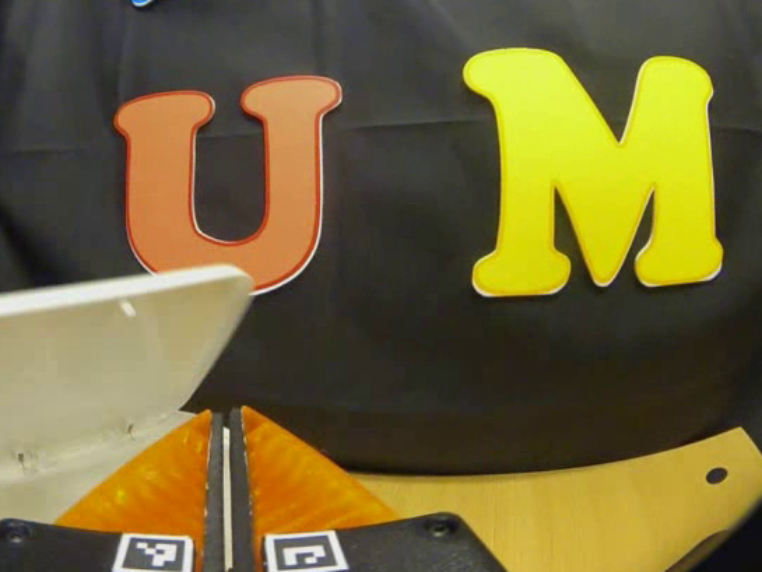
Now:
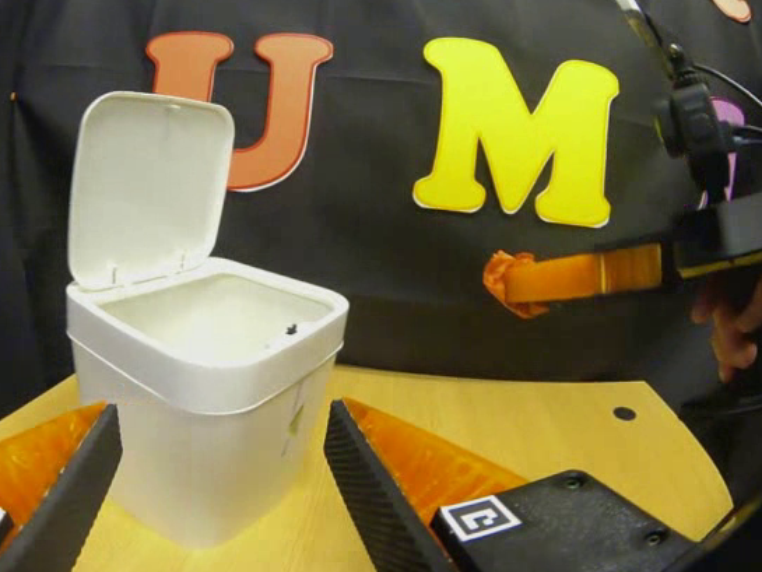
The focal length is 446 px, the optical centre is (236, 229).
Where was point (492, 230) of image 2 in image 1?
[580, 310]
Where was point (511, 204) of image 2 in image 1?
[604, 273]
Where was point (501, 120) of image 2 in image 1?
[580, 157]
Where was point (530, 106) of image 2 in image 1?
[616, 130]
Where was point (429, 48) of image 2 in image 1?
[470, 69]
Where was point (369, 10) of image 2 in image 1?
[382, 29]
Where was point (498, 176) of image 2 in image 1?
[585, 237]
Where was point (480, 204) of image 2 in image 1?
[564, 281]
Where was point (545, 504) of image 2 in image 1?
on the gripper
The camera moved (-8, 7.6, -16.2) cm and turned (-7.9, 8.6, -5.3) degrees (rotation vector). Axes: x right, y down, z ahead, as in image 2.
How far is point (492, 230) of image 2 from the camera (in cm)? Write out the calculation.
In image 1: (580, 310)
Lens distortion: too large to triangulate
Estimated depth: about 59.0 cm
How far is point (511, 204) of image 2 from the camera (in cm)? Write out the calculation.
In image 1: (604, 273)
Lens distortion: too large to triangulate
Estimated depth: about 57.5 cm
